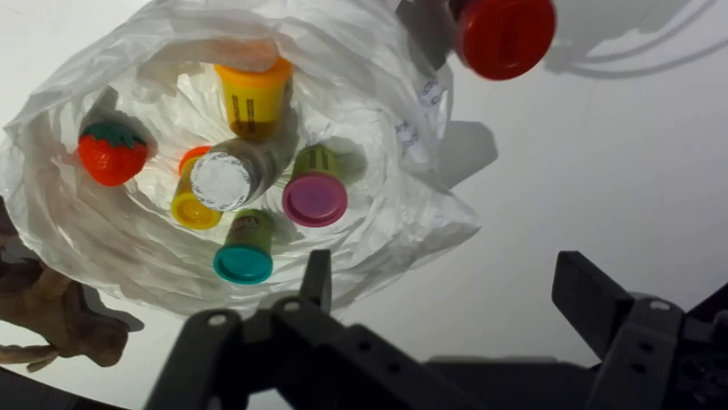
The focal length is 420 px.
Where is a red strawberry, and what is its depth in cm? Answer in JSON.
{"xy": [112, 157], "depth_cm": 30.4}
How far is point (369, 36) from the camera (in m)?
0.269
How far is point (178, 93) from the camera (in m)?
0.311
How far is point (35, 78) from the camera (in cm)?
30.4
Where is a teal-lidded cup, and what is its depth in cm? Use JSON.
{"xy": [243, 265], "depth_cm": 36.7}
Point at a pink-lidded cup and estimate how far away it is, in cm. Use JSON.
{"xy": [315, 199], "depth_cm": 32.3}
